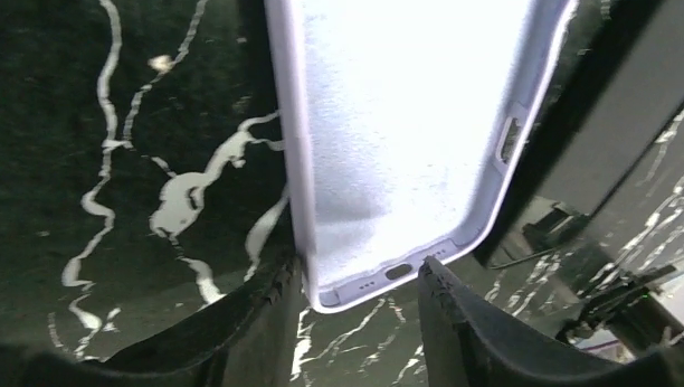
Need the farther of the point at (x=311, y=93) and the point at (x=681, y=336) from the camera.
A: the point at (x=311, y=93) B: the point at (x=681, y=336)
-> B
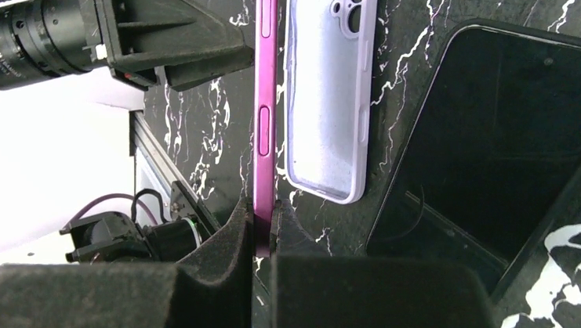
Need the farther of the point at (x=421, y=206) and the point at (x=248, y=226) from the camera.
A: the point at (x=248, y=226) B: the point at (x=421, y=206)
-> B
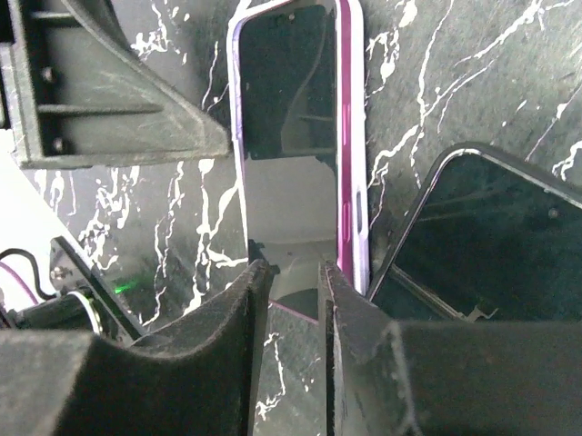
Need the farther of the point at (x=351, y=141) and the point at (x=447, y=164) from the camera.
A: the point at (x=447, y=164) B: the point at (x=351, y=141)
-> B
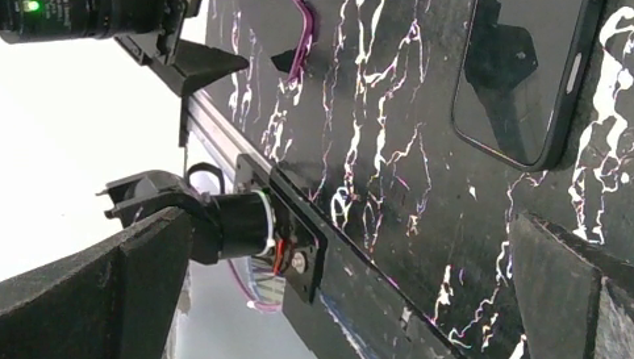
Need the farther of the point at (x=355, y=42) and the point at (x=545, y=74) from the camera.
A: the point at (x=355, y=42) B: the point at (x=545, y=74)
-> A
